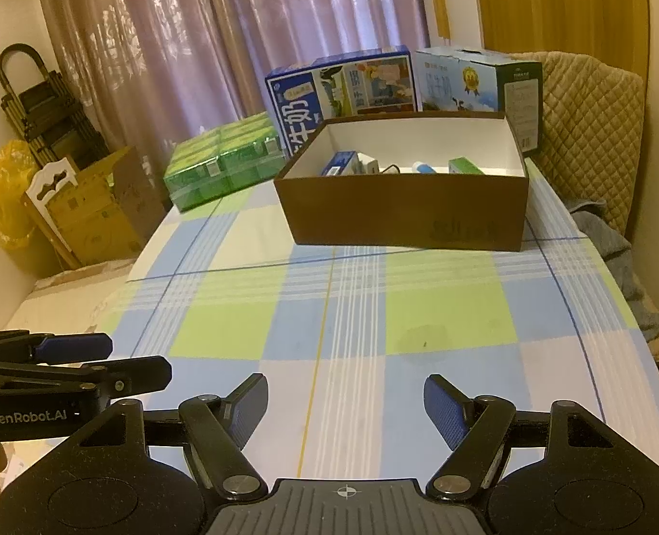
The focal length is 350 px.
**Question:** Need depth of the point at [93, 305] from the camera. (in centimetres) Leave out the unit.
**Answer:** 110.6

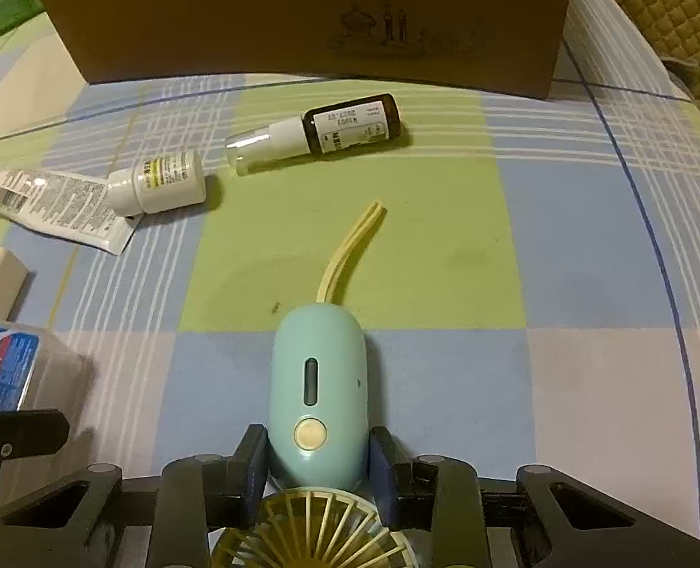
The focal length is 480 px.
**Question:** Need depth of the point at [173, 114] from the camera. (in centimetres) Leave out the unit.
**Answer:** 29.1

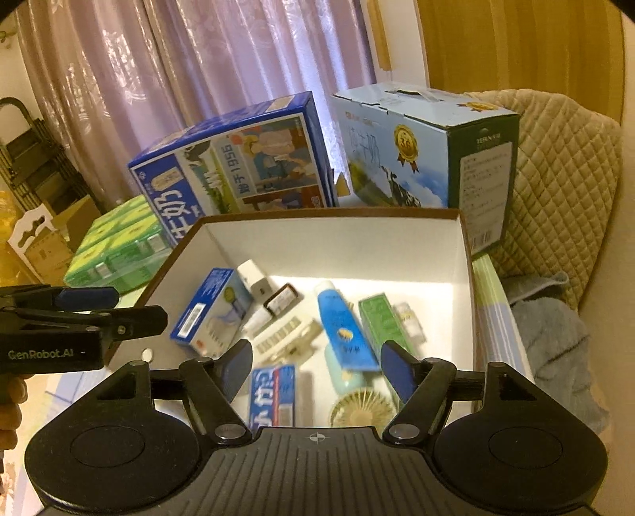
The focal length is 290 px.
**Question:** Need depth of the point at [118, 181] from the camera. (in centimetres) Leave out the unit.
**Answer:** 142.7

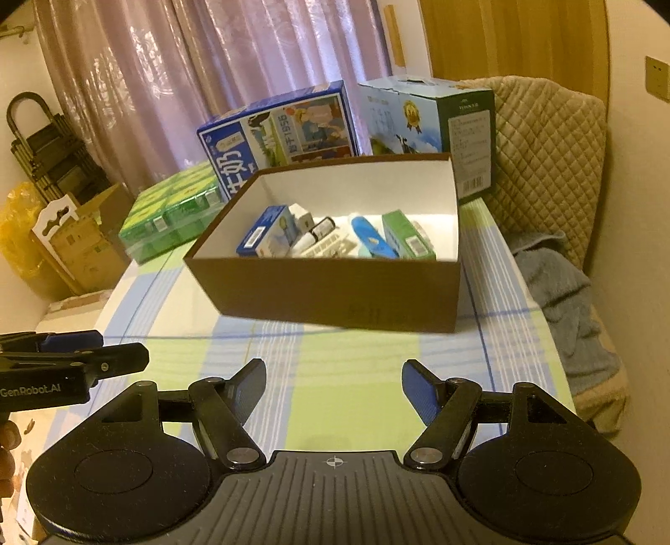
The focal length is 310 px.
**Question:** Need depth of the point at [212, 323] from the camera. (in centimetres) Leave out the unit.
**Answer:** 46.4

